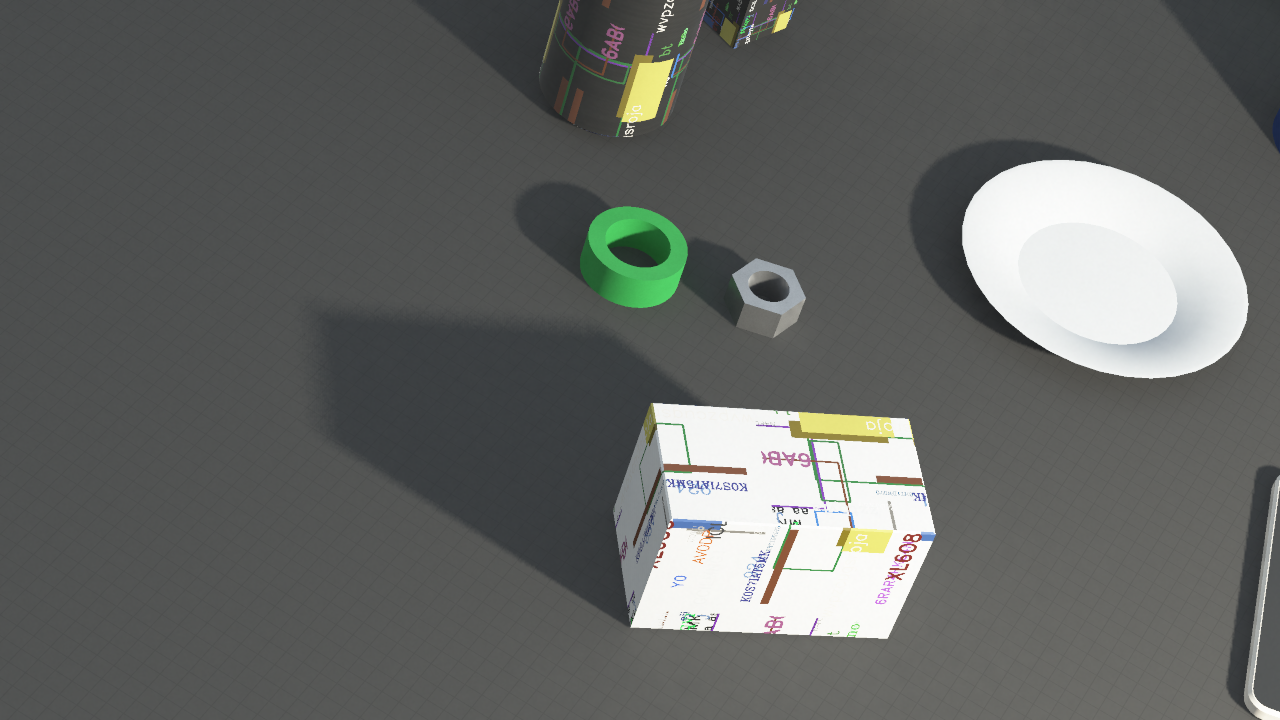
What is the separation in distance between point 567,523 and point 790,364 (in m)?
0.160

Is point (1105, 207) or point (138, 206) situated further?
point (1105, 207)

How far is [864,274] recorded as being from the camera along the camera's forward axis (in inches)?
62.81

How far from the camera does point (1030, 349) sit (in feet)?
5.206

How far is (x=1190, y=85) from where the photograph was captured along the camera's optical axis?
1754 mm

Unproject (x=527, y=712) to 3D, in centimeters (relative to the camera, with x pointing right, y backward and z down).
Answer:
(-4.7, -136.7, 14.8)

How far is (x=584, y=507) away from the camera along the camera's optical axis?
4.762 ft

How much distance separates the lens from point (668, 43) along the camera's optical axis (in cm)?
157.3

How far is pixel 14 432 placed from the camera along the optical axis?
1.405 m

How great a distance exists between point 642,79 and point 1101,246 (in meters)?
0.252

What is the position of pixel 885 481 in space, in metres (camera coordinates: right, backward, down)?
(0.106, -1.401, 0.052)

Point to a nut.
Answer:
[767,286]

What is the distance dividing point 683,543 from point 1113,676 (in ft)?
0.727

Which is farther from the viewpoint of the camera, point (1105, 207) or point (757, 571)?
point (1105, 207)

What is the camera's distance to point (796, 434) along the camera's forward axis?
140.7cm

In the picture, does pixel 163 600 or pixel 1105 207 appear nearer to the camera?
pixel 163 600

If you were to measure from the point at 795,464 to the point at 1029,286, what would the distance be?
0.263 meters

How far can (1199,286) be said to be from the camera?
5.353 feet
